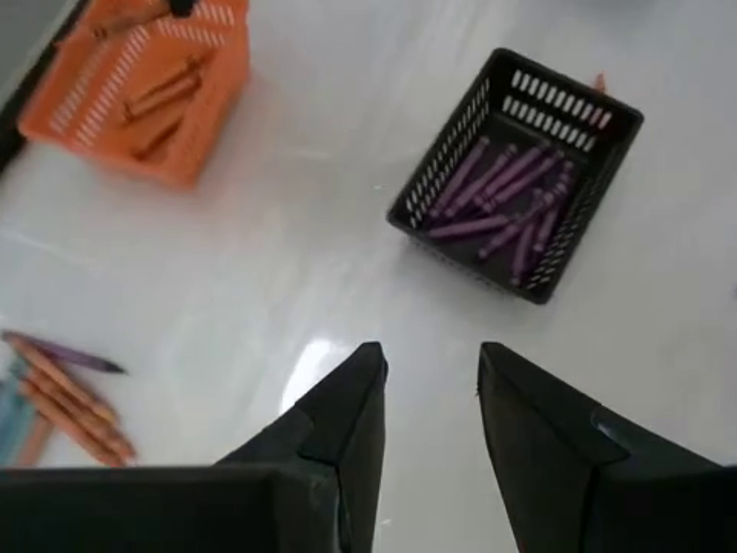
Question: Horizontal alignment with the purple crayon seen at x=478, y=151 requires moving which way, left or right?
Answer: Right.

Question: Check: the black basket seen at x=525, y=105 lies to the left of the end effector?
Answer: Nope.

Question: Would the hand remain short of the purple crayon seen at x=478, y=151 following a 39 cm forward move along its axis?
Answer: Nope.

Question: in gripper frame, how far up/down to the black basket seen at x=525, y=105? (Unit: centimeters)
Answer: Up by 5.1 cm.

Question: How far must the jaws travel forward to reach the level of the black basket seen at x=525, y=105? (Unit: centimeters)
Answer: ~29.2 cm.

